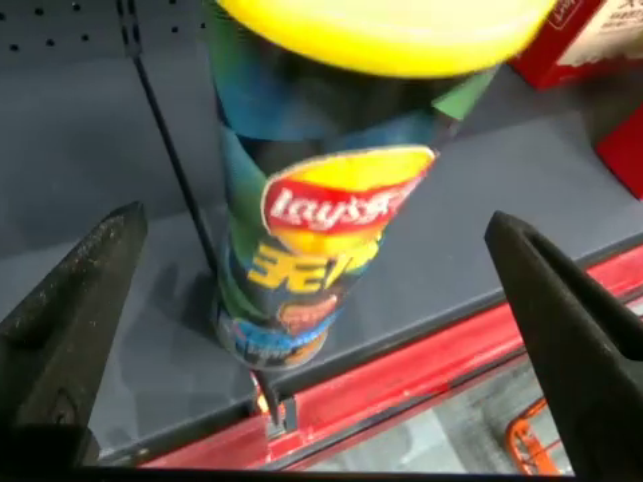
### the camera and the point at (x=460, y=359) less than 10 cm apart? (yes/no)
No.

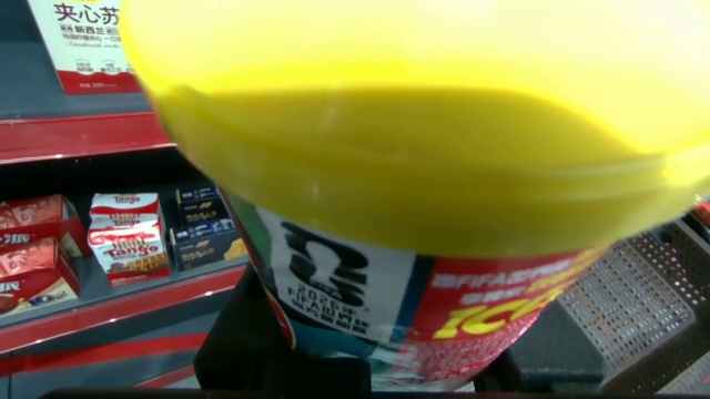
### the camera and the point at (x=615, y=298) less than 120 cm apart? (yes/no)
Yes.

